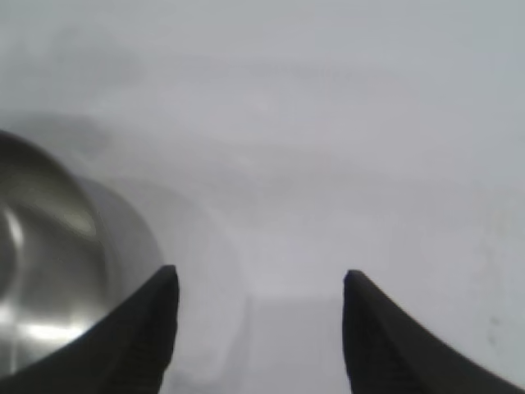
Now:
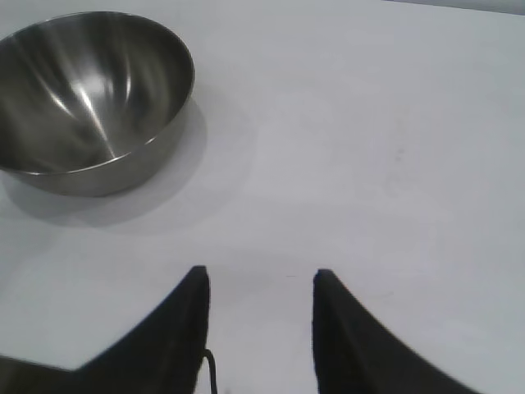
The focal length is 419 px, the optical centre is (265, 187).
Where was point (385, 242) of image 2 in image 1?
out of view
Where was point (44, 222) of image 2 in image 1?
out of view
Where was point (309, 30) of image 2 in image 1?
[393, 198]
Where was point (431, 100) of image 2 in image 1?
out of view
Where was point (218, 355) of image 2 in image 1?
out of view
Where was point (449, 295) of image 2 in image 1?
out of view
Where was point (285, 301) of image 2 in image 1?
out of view
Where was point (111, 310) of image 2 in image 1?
out of view
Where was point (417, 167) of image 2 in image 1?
out of view
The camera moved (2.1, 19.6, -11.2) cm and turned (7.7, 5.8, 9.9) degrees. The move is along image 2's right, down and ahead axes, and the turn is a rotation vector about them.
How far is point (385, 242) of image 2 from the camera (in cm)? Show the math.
In image 1: out of view, so can't triangulate
Depth ≈ 29.0 cm
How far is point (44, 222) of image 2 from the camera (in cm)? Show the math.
In image 1: out of view, so can't triangulate
Depth ≈ 29.7 cm
